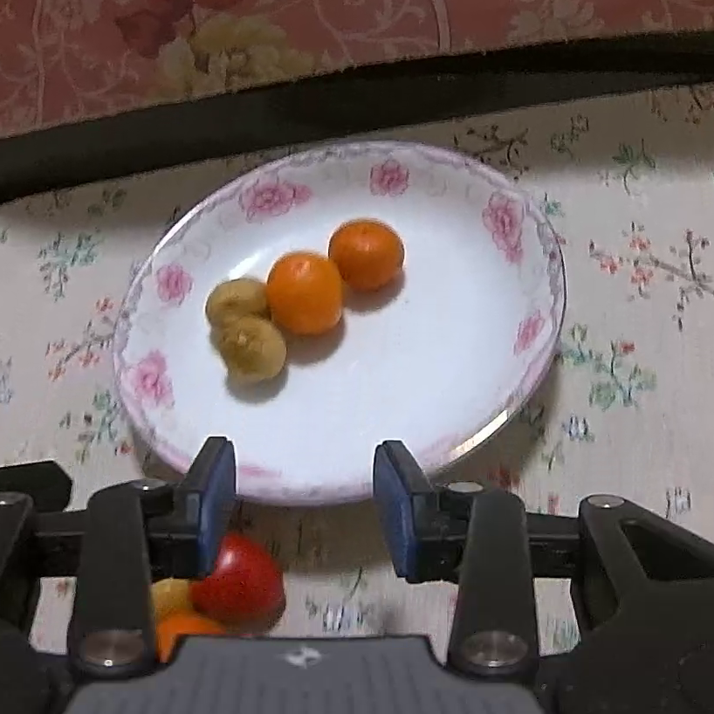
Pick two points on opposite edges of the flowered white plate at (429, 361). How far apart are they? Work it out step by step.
Physical span ≈ 17.8 cm
Edges: (121, 401), (556, 244)
Span in the image = √((556 - 121)² + (401 - 244)²) = 462 px
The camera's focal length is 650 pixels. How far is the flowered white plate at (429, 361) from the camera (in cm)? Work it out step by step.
Depth = focal length × physical span / span in the image = 650 × 17.8 / 462 = 25.0 cm
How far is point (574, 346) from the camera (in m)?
0.244
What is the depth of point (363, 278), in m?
0.271
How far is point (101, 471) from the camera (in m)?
0.258
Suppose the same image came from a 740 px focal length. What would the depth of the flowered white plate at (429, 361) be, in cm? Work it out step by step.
Depth = focal length × physical span / span in the image = 740 × 17.8 / 462 = 28.5 cm
